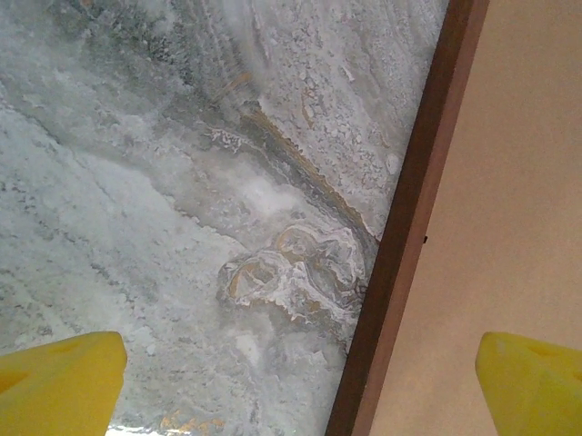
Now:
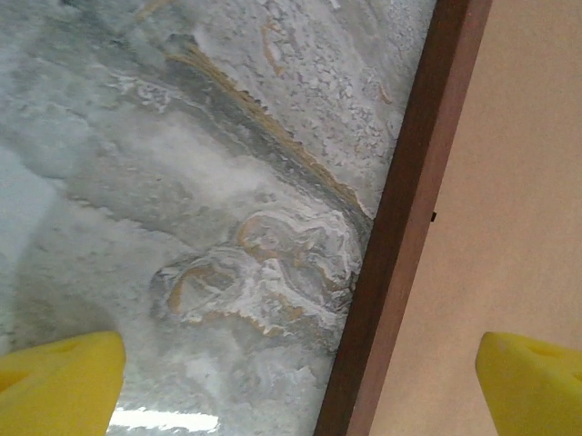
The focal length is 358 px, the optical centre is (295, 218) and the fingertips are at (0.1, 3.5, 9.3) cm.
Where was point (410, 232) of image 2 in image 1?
[408, 251]
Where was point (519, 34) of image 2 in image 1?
[498, 99]
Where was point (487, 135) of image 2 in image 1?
[474, 177]
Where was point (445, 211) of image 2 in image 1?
[435, 235]
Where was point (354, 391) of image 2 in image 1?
[364, 376]
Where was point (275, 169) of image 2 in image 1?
[305, 194]
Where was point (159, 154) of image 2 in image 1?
[231, 181]
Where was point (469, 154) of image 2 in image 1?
[457, 192]
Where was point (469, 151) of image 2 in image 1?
[457, 189]
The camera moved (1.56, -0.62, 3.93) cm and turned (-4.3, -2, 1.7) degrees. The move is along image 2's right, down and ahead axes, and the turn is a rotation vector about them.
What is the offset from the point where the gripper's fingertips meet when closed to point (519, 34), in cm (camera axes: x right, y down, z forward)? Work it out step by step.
Match in image 1: (498, 99)
Lens distortion: small
Corrected for the turn = (498, 99) rotated by (4.3, 2, -1.7) degrees = (517, 59)
Parallax in y = 59 - 34 = 25 px
Pixels from centre = 59 - 218 = -159 px
Depth = (focal length * move down - pixels from centre * move ahead) / parallax = (358 * (-0.62) - (-159) * 3.93) / 25 = (-221.96 - (-624.87)) / 25 = 402.91 / 25 = 16.1 cm
Right of the camera ~ 10.2 cm
Down from the camera ~ -8.4 cm
From the fingertips = (right, down, depth) - fingertips = (10.2, -8.4, 16.1) - (0.1, 3.5, 9.3) = (10.1, -11.9, 6.8) cm
Between the fingers? no
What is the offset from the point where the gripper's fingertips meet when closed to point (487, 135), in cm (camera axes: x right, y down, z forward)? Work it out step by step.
Match in image 1: (474, 177)
Lens distortion: small
Corrected for the turn = (474, 177) rotated by (4.3, 2, -1.7) degrees = (490, 143)
Parallax in y = 143 - 135 = 8 px, too small to triangulate
Estimated depth ~ 16.5 cm
Right of the camera ~ 9.0 cm
Down from the camera ~ -3.9 cm
From the fingertips = (right, down, depth) - fingertips = (9.0, -3.9, 16.5) - (0.1, 3.5, 9.3) = (8.9, -7.4, 7.2) cm
Between the fingers? no
